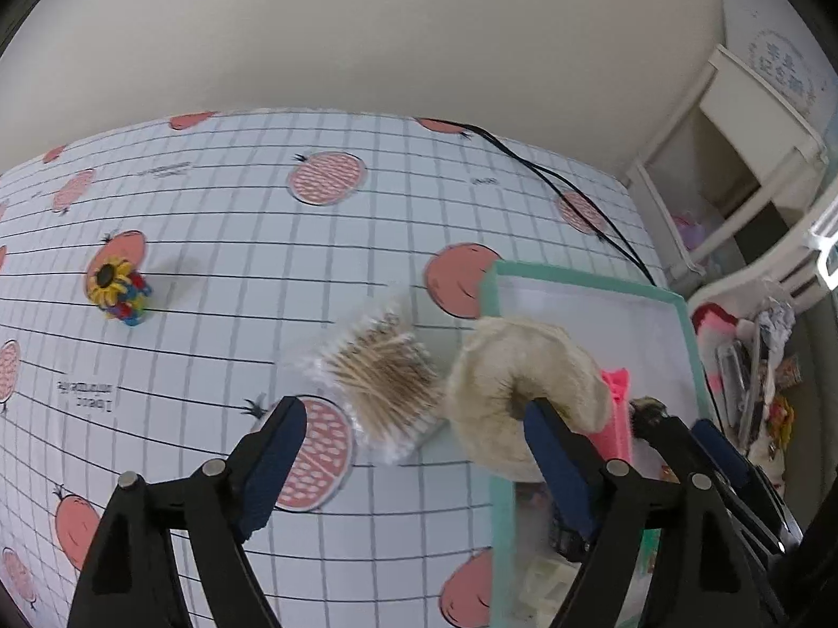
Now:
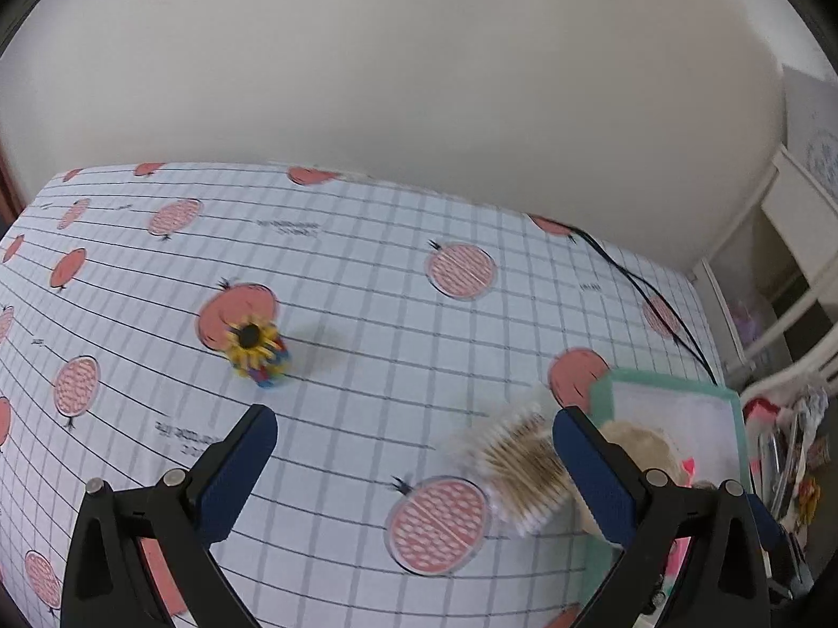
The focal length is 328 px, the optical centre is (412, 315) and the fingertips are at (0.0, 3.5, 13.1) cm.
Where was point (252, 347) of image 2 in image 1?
[108, 285]
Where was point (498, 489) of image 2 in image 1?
[352, 407]
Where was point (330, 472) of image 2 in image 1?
[187, 401]
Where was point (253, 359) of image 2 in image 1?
[108, 296]
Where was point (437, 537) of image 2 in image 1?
[297, 466]
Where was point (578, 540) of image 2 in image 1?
[476, 471]
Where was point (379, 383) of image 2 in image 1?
[230, 302]
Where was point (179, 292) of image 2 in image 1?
[73, 257]
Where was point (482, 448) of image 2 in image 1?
[324, 357]
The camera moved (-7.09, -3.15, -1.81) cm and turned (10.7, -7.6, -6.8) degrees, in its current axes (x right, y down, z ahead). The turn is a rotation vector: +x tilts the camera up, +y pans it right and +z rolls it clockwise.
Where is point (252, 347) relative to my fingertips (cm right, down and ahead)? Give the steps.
Same point in image 1: (108, 285)
Lens distortion: too large to triangulate
Depth by eye ≈ 18.2 cm
Right of the camera ≈ -9.7 cm
Down from the camera ≈ 1.9 cm
From the fingertips = (right, down, depth) − fingertips = (-9.7, 1.9, 18.2) − (0.0, 3.5, 13.1) = (-9.7, -1.6, 5.1) cm
Between the fingers? no
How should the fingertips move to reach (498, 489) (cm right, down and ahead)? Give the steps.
Same point in image 1: (352, 407)
Lens distortion: too large to triangulate
Depth by eye ≈ 16.9 cm
Right of the camera ≈ 5.1 cm
Down from the camera ≈ 10.3 cm
From the fingertips = (right, down, depth) − fingertips = (5.1, 10.3, 16.9) − (0.0, 3.5, 13.1) = (5.1, 6.8, 3.8) cm
Between the fingers? no
